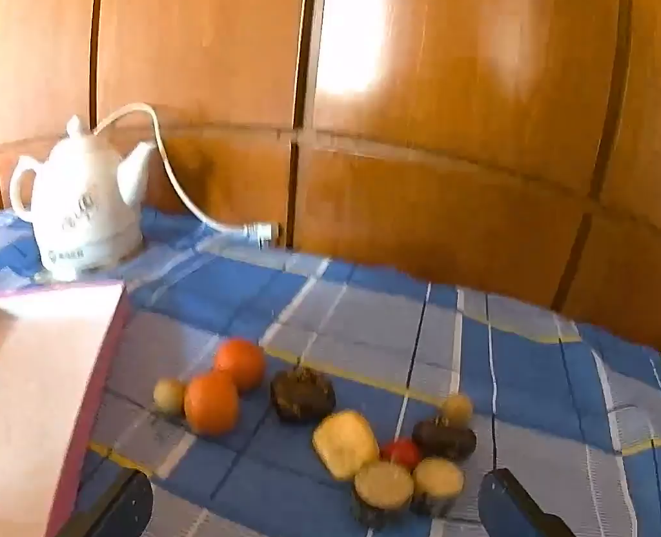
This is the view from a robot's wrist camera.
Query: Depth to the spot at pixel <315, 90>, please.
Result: 48.2 cm.
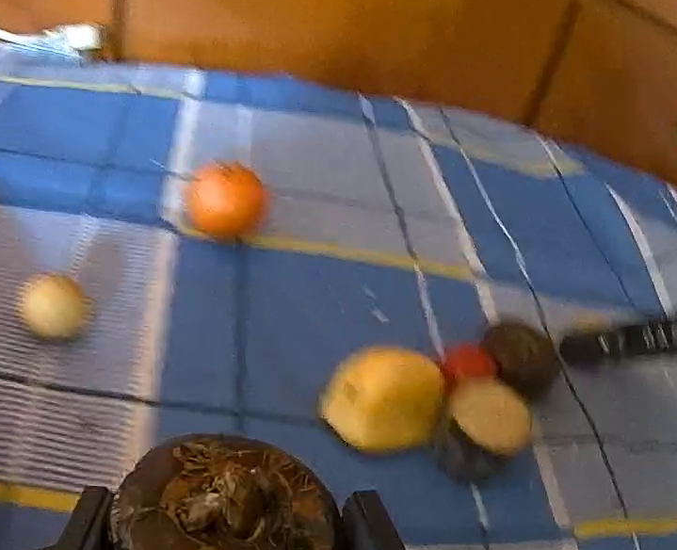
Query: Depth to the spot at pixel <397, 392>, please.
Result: 21.3 cm.
